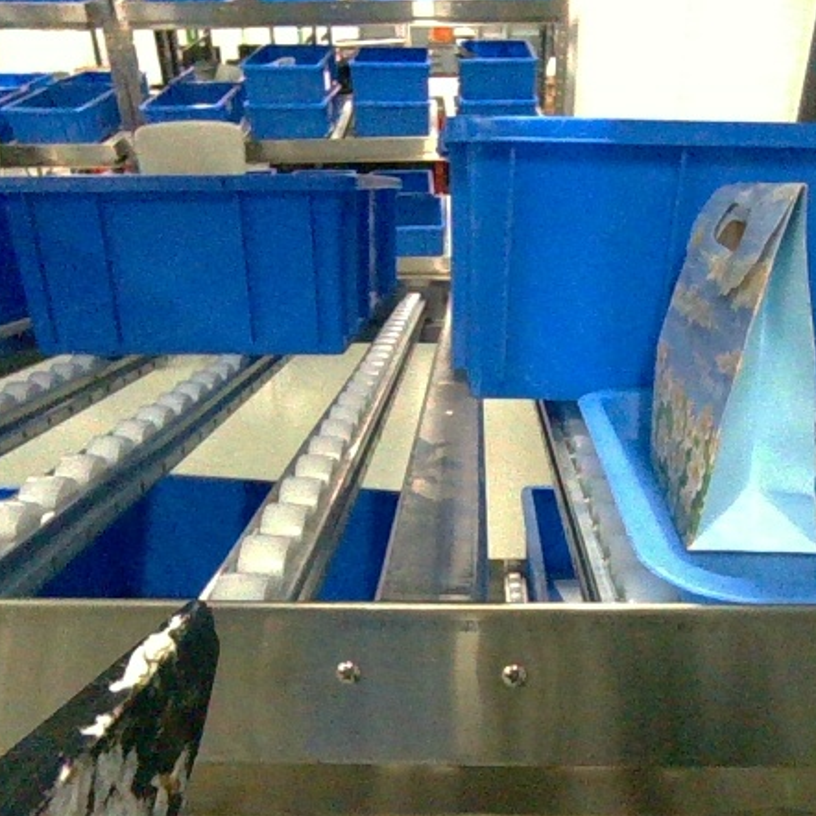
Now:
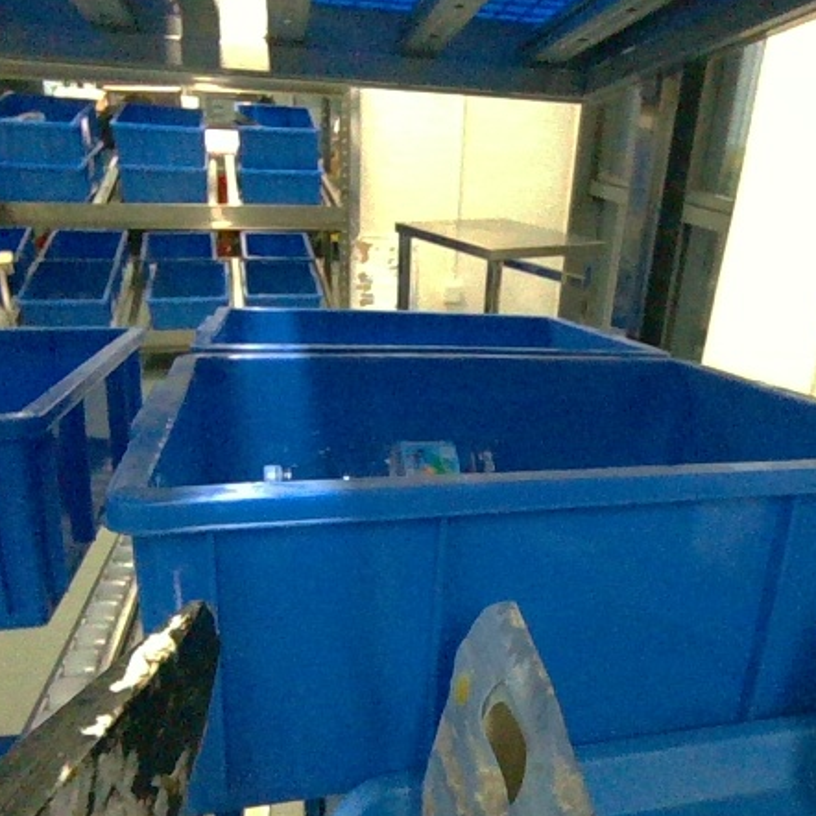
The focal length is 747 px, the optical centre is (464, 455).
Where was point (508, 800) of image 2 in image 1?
[739, 247]
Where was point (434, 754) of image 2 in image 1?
[671, 309]
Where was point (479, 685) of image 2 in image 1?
[712, 221]
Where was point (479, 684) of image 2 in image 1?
[712, 221]
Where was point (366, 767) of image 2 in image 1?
[606, 377]
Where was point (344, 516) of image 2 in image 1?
[609, 137]
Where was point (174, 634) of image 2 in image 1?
on the gripper
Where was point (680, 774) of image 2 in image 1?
out of view
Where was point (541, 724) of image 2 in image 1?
[767, 189]
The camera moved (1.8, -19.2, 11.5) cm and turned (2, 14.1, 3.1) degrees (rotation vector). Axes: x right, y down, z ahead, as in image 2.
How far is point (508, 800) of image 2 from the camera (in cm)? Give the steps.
Same point in image 1: (739, 247)
Lens distortion: small
Corrected for the turn = (739, 247) rotated by (-2, -14.1, -3.1) degrees = (533, 277)
Parallax in y = 277 - 800 = -523 px
Pixels from centre = 277 - 455 = -178 px
Depth = (focal length × move down - pixels from centre × move ahead) / parallax = (747 × (-19.2) - (-178) × 11.5) / (-523) = (-14342.4 - (-2047)) / (-523) = -12295.4 / (-523) = 23.5 cm
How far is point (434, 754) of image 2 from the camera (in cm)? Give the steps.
Same point in image 1: (671, 309)
Lens distortion: small
Corrected for the turn = (671, 309) rotated by (-2, -14.1, -3.1) degrees = (474, 335)
Parallax in y = 335 - 754 = -419 px
Pixels from centre = 335 - 455 = -120 px
Depth = (focal length × move down - pixels from centre × move ahead) / parallax = (747 × (-19.2) - (-120) × 11.5) / (-419) = (-14342.4 - (-1380)) / (-419) = -12962.4 / (-419) = 30.9 cm
